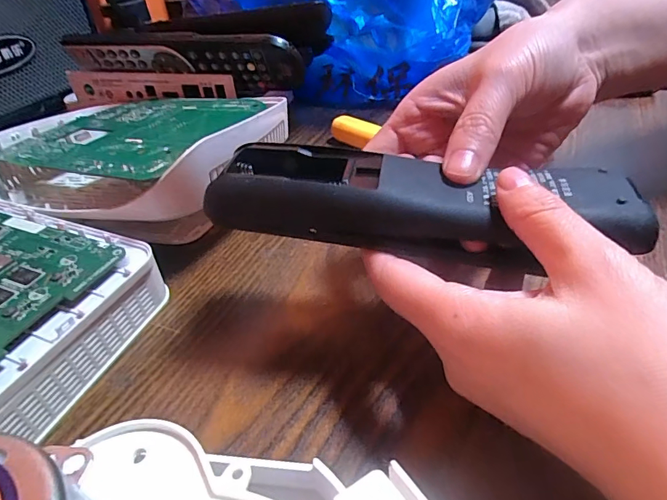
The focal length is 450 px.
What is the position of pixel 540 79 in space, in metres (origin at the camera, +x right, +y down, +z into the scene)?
(0.086, -0.070, 0.185)

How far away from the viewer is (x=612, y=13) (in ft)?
0.695

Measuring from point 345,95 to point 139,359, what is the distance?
30.9 centimetres

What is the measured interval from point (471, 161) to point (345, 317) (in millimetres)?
96

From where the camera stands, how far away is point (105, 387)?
0.635ft

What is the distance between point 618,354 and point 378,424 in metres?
0.098

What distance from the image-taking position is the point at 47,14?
1.344 feet

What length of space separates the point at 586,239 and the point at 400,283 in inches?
2.24

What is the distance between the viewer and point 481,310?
12.9 cm

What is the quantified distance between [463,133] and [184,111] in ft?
0.691

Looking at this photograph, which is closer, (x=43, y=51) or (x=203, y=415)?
(x=203, y=415)

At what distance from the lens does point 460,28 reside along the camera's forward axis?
1.556 ft

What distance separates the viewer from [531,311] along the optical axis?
0.121 meters

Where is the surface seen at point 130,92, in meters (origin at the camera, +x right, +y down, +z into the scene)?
(-0.168, -0.130, 0.370)

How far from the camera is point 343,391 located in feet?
0.620

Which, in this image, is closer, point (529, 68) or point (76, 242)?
point (529, 68)

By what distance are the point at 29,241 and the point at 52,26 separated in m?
0.305

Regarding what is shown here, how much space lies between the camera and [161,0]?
79.7 centimetres

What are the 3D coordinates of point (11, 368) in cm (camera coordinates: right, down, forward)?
(-12.0, 4.4, 16.7)

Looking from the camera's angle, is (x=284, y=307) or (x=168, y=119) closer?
(x=284, y=307)

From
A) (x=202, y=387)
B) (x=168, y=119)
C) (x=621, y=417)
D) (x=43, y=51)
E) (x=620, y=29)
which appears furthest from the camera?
(x=43, y=51)

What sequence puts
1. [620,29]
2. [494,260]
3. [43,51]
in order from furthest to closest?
[43,51], [620,29], [494,260]

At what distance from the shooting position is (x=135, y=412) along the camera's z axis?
0.604 ft
